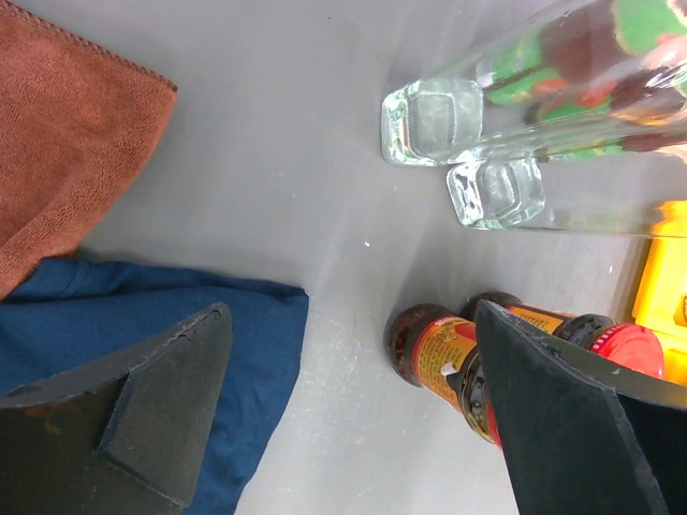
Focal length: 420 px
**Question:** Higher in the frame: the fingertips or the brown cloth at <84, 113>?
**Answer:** the brown cloth at <84, 113>

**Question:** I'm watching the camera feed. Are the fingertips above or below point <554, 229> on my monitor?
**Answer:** below

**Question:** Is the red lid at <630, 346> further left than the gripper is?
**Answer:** no

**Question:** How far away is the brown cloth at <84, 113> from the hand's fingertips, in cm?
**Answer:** 19.9

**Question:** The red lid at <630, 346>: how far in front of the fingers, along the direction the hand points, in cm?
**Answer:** 3.9

